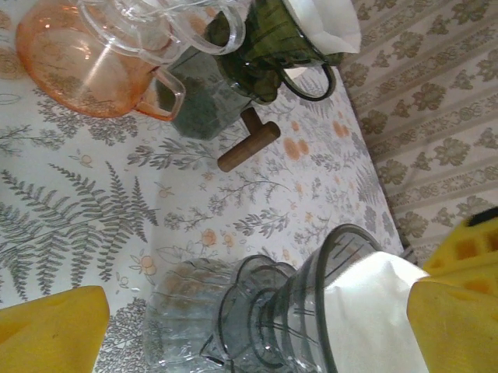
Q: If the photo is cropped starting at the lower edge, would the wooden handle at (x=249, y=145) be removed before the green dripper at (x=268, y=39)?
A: yes
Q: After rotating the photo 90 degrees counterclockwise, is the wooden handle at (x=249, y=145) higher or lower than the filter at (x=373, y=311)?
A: lower
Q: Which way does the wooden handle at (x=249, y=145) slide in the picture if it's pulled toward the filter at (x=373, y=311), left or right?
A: right
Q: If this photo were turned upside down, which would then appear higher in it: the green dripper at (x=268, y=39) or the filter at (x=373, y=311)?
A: the filter
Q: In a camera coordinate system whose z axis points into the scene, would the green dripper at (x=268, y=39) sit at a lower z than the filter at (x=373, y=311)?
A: no
